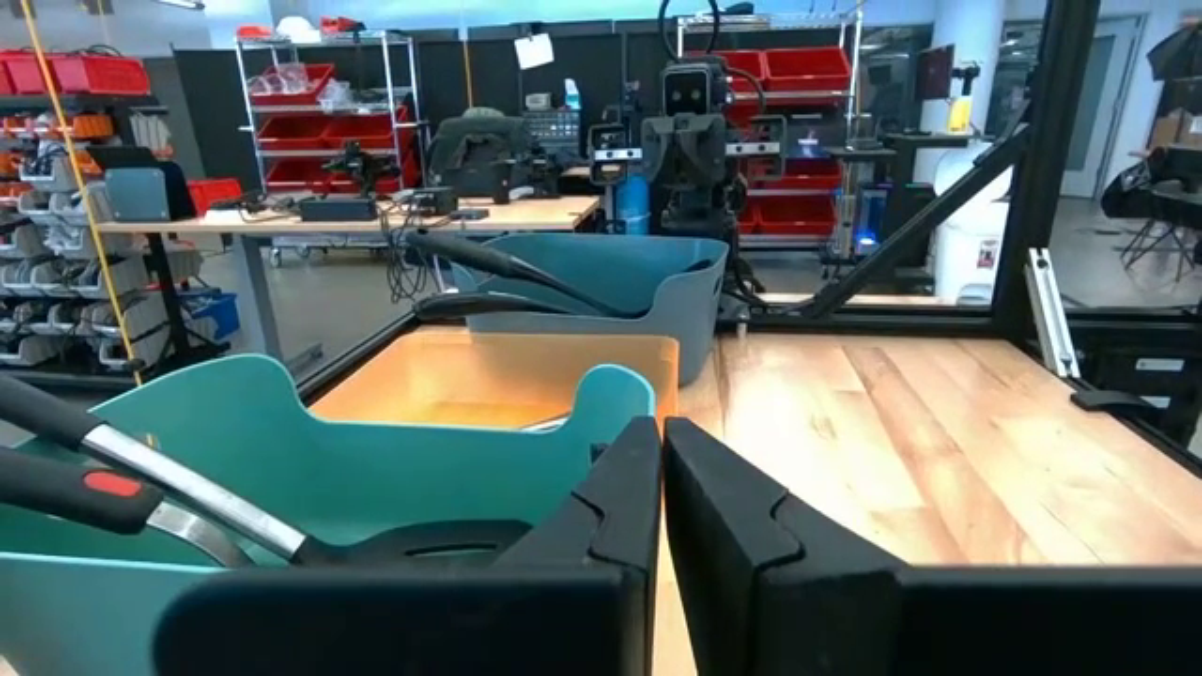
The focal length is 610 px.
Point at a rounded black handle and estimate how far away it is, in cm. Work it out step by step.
Position in the image: (89, 496)
Edge pixels: (69, 518), (83, 466)
Size in the image = √((83 - 69)² + (518 - 466)²) = 54 px
Physical size ≈ 2.1 cm
Distance = focal length × physical size / size in the image = 610 × 2.1 / 54 = 23.7 cm
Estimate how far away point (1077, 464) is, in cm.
44.1
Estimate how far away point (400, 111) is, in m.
3.908
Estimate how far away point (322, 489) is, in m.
0.367
